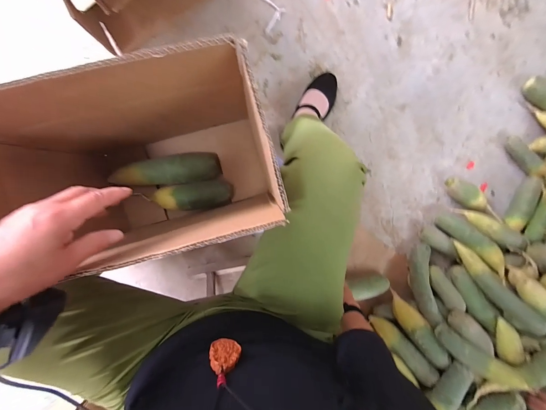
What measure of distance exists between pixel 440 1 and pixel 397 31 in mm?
148

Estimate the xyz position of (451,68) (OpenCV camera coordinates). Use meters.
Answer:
(0.523, -0.398, 0.739)

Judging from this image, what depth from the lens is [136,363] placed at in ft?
1.265

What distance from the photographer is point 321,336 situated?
0.396 meters

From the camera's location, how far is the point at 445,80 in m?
0.737

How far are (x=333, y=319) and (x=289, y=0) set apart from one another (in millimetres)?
789

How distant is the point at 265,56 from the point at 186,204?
467 mm

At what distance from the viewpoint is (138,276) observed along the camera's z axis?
2.455ft

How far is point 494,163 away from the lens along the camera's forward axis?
76.0cm

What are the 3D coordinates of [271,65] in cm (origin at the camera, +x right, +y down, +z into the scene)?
(-0.5, -38.8, 70.0)

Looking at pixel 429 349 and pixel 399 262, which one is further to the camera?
pixel 399 262

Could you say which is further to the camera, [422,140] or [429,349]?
[422,140]

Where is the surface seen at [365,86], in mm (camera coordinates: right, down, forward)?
(266, -340, 726)

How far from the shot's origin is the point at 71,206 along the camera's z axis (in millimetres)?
238

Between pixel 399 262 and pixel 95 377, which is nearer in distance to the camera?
pixel 95 377

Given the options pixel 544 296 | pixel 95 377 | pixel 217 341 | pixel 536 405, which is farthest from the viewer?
pixel 536 405

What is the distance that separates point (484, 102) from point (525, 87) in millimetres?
127

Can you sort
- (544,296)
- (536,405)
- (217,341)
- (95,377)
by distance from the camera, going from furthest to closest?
(536,405) → (544,296) → (95,377) → (217,341)

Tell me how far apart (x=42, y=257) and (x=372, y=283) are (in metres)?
0.731

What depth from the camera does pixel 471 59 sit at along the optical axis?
28.94 inches

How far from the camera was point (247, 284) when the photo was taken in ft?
1.411

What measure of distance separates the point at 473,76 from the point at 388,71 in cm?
26.6

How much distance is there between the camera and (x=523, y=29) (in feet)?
2.421
